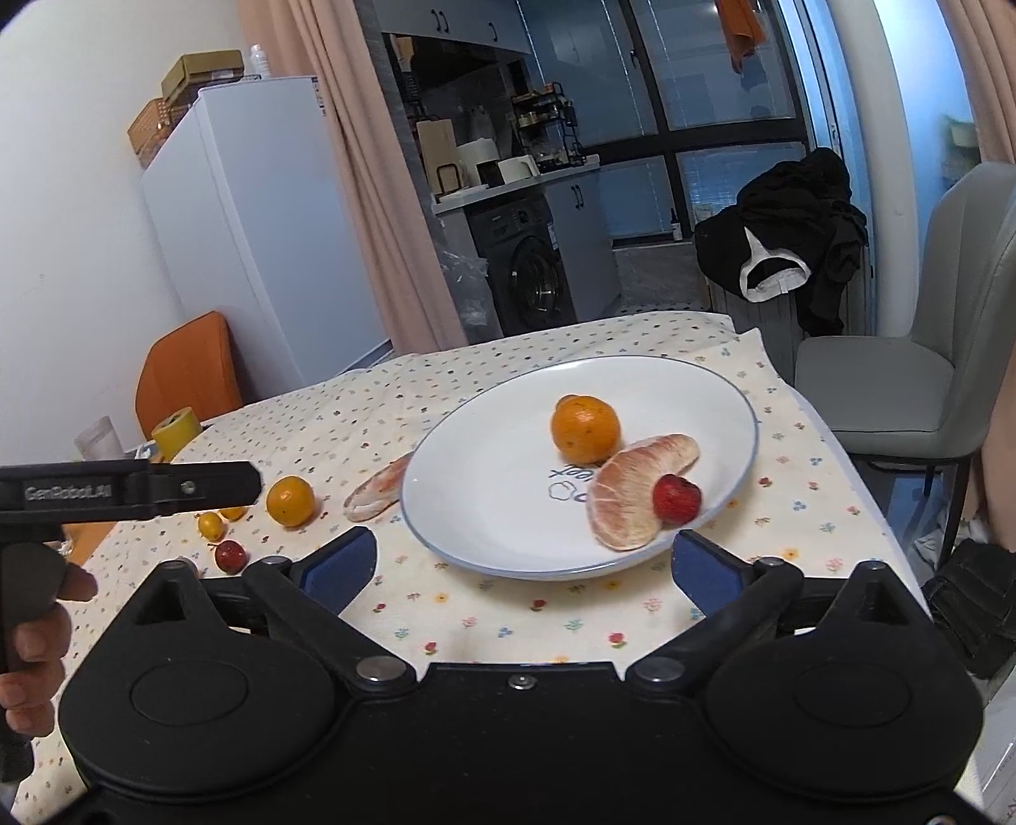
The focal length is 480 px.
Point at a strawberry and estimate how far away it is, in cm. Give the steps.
Position in the image: (675, 497)
Opposite edges: (668, 523), (683, 478)
Apparent size = sqrt((683 - 668)^2 + (523 - 478)^2) = 47 px
Physical size: about 2.3 cm
Depth = focal length * physical size / apparent size = 480 * 2.3 / 47 = 23.5 cm
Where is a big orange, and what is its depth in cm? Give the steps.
Position in the image: (583, 422)
Opposite edges: (550, 429), (620, 429)
Apparent size = 620 - 550 = 70 px
Physical size: about 4.3 cm
Depth = focal length * physical size / apparent size = 480 * 4.3 / 70 = 29.5 cm
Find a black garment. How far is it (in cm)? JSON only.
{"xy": [795, 207], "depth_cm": 87.8}
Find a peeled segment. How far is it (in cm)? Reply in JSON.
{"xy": [619, 497], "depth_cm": 23.6}
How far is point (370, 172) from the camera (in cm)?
116.2
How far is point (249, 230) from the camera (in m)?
0.924
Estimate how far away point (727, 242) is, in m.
1.008
